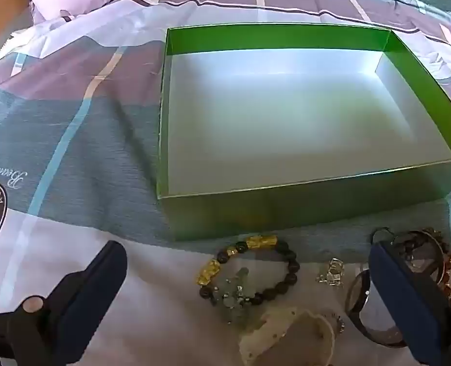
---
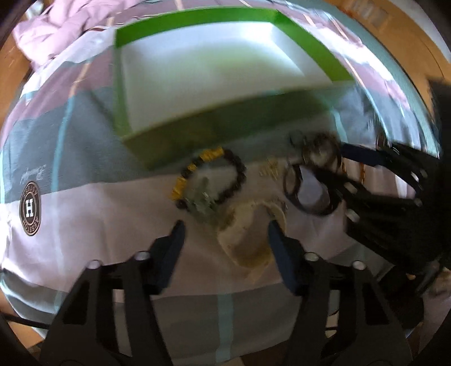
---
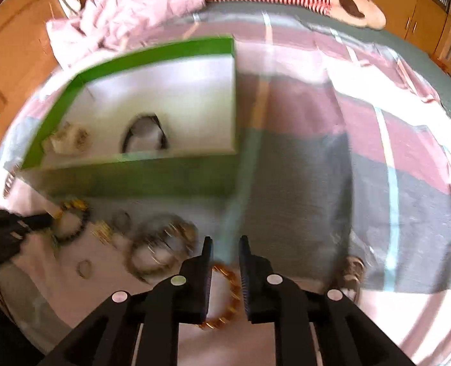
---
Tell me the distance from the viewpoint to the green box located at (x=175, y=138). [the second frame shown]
13.2 cm
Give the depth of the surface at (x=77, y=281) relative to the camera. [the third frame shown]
15.5 cm
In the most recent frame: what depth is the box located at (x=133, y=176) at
15.3 cm
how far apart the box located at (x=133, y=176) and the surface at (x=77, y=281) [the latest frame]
14.7 cm
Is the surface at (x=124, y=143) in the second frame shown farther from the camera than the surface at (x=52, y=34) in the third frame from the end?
No
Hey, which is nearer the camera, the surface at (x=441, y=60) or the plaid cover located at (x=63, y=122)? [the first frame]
The plaid cover located at (x=63, y=122)
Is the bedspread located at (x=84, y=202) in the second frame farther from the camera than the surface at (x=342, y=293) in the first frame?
No
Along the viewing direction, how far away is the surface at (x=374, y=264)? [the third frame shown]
14.4 cm
